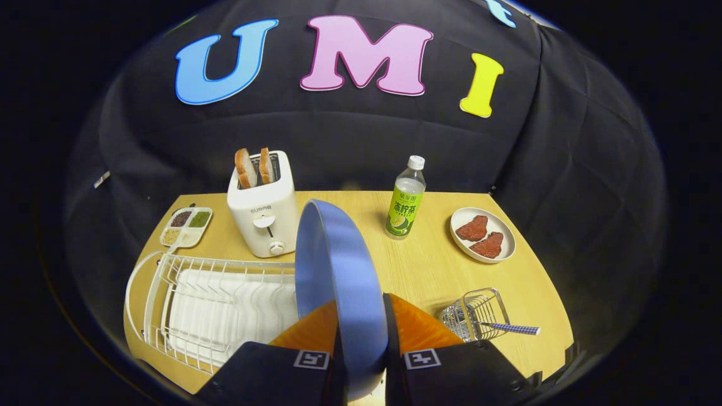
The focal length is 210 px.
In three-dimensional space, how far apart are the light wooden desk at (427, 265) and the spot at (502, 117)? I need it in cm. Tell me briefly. Best guess: 70.8 centimetres.
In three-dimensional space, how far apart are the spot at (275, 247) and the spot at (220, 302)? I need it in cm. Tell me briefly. Best guess: 16.8 centimetres.
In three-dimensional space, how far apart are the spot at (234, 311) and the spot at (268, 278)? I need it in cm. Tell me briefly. Best guess: 10.0 centimetres.
